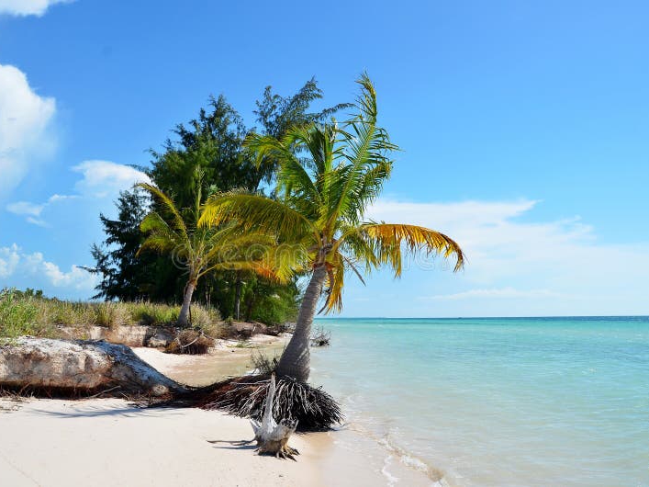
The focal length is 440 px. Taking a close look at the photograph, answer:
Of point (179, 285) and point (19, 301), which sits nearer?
point (19, 301)

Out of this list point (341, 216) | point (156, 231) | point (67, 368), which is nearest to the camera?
point (67, 368)

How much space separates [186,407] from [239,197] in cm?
384

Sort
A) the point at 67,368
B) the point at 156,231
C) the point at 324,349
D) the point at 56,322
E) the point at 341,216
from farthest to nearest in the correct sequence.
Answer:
the point at 324,349, the point at 156,231, the point at 56,322, the point at 341,216, the point at 67,368

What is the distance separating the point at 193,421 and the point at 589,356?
22145 millimetres

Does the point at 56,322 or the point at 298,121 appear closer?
the point at 56,322

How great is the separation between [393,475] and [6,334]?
5.86 m

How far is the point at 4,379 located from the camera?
228 inches

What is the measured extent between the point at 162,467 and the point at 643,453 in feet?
22.1

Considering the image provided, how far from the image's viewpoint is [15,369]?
5.90 meters

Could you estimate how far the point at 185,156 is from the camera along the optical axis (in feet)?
82.6

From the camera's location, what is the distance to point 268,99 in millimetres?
27414

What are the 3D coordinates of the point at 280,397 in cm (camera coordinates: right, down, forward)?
(-67, 233, 673)

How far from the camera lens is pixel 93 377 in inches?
262

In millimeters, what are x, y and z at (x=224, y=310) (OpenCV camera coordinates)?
(-6773, 4488, 29845)

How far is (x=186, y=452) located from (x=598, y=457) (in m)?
5.67

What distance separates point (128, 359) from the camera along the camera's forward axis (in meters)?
7.36

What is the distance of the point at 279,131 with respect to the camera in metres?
26.5

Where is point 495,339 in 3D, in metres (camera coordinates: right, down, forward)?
(13.95, 7.84, 36.85)

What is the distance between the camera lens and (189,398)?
7183mm

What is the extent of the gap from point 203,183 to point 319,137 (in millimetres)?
17165

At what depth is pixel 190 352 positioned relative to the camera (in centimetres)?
1652

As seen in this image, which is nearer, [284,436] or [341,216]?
[284,436]
